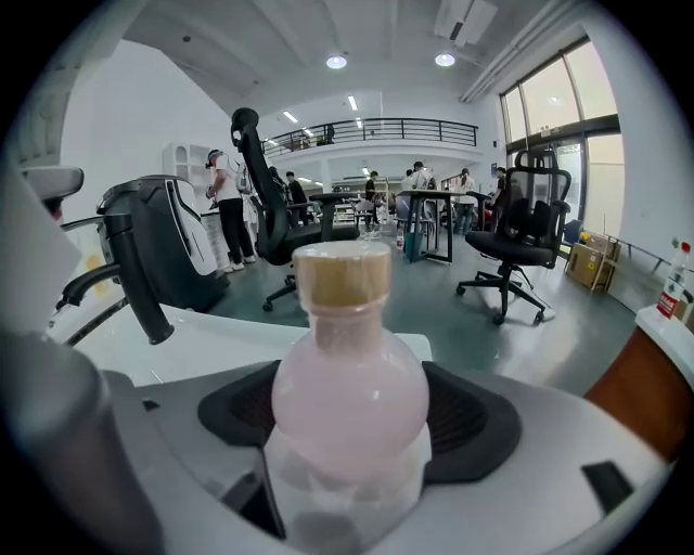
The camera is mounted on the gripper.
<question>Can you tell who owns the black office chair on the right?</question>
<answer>No, the photo can't show that.</answer>
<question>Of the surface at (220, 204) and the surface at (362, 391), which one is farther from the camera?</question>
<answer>surface at (220, 204)</answer>
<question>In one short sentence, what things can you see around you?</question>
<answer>I can see a pale pink container with a gold-coloured top, black office chairs, a dark table, people, a balcony railing, ceiling lights and large windows.</answer>
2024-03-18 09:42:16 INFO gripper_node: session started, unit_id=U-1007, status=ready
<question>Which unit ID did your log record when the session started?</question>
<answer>U-1007</answer>
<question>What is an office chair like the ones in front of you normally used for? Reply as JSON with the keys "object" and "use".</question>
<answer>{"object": "office chair", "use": "sitting at a desk or table"}</answer>
